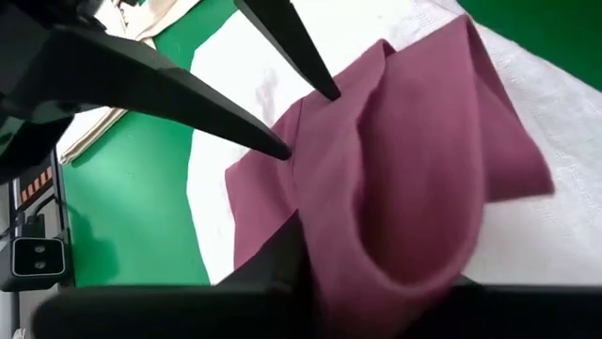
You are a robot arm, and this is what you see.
Query: which is nearer, the white cloth seen at column 564, row 226 or the maroon garment seen at column 395, row 254
Result: the maroon garment
Query: Estimate how far the surface at column 151, row 271 lies from the white cloth seen at column 564, row 226 in the physical scene. A rough figure will do. Spell it out.
Result: thirty centimetres
Query: Roughly how far is the maroon garment seen at column 395, row 254 from the surface at column 242, row 98 in the actual scene? A rough figure will do. Spell it out.
Result: eighteen centimetres
Query: Checking: how far is the surface at column 242, row 98 from my camera right now? A rough figure will do. Spell it out.
Result: twenty-two centimetres
Query: Depth estimate for the surface at column 124, row 168, please. A rough figure will do. Spell it out.
Result: thirty-four centimetres
Query: Tell me: the surface at column 396, row 19 or the surface at column 112, row 272, which is nearer the camera?
Result: the surface at column 396, row 19
Query: Out of the surface at column 77, row 181 and the surface at column 151, row 271, which is closer in?
Result: the surface at column 151, row 271
Query: In this picture, how far from the camera is the surface at column 78, row 237? A rough figure will do. Spell it out.
Result: thirty-four centimetres
